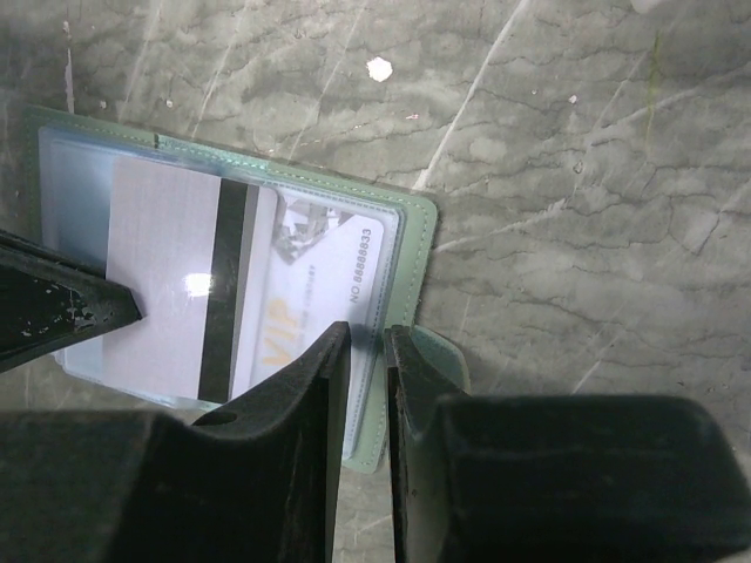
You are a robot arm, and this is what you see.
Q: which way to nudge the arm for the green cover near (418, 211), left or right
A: right
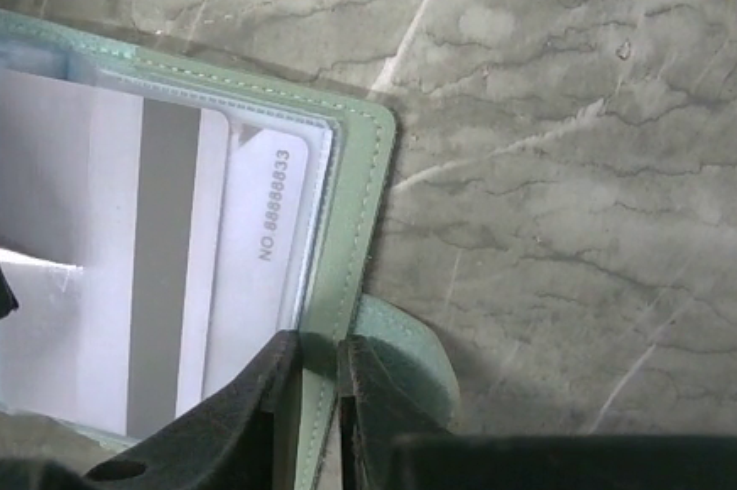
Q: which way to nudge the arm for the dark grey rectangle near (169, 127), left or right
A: left
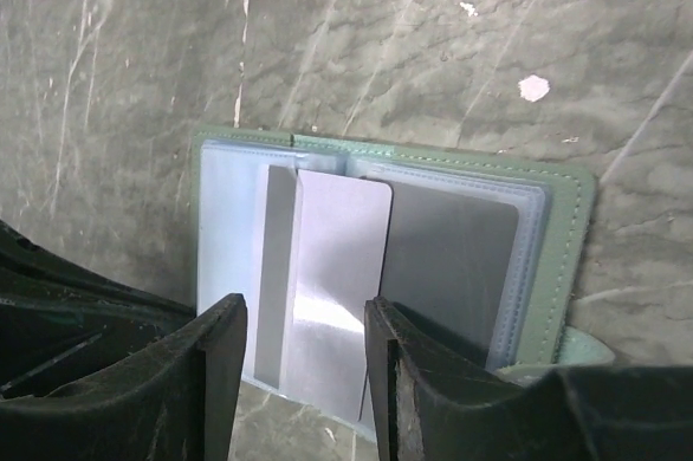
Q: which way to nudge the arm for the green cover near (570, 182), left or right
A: right
